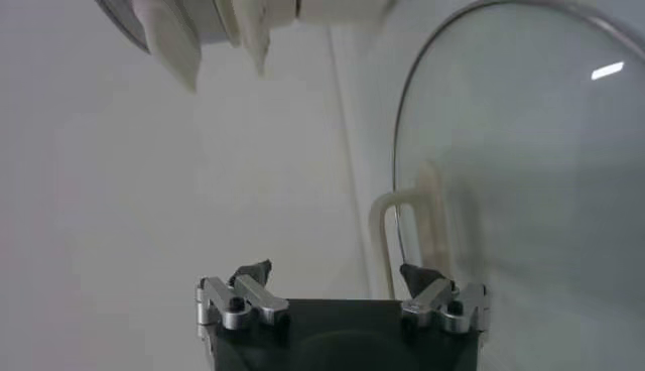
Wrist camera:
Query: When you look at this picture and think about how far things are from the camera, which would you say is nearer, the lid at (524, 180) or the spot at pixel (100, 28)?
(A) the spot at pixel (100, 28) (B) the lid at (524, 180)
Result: (B) the lid at (524, 180)
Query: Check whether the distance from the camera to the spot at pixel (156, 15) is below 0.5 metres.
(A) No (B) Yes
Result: (B) Yes
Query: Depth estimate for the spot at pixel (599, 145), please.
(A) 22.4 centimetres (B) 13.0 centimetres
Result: (B) 13.0 centimetres
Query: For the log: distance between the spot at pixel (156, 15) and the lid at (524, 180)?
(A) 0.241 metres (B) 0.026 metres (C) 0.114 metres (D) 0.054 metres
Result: (A) 0.241 metres
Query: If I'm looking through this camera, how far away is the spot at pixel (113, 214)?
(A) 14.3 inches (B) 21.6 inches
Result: (B) 21.6 inches
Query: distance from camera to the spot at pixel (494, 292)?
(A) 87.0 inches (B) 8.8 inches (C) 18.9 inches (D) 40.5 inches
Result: (B) 8.8 inches
